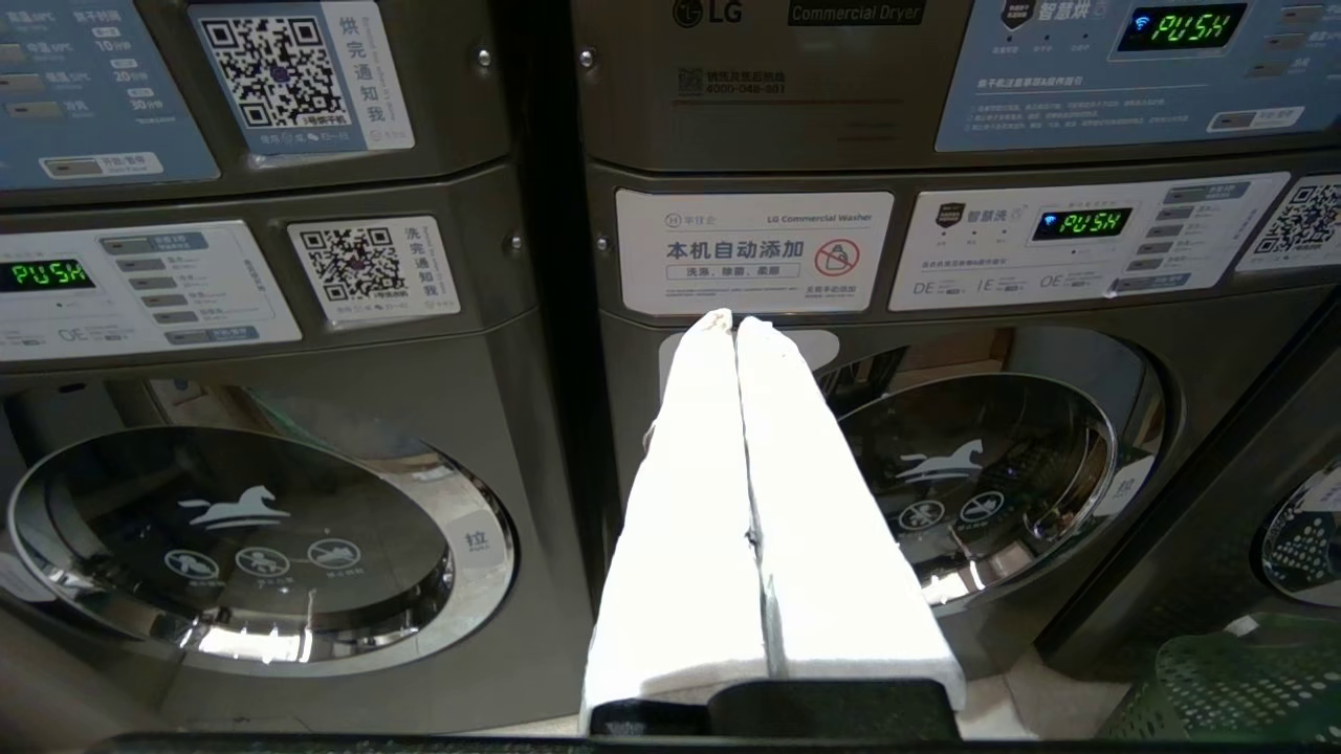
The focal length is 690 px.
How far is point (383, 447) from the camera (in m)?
0.649
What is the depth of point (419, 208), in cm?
47.7
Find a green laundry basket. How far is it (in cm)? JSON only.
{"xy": [1245, 687], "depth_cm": 94.9}
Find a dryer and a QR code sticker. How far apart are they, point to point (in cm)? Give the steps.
Dryer: pixel (1227, 556), depth ~ 93.6 cm
QR code sticker: pixel (351, 252), depth ~ 49.3 cm
Gap in the image plane ~ 105.1 cm
Depth gap = 93.6 - 49.3 = 44.3 cm
Distance = sqrt(gap in the image plane**2 + depth gap**2) = sqrt(105.1**2 + 44.3**2) = 114.1 cm
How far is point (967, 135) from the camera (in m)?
0.453
